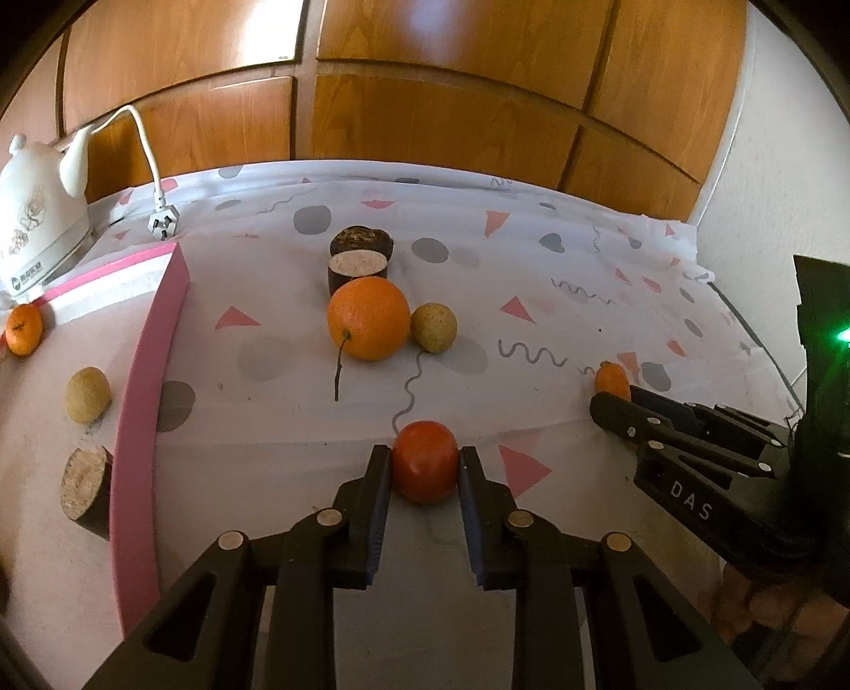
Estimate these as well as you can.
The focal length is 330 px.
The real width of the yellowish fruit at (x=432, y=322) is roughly 26 millimetres.
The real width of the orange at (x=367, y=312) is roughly 39 millimetres.
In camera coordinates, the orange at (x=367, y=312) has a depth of 144 millimetres.
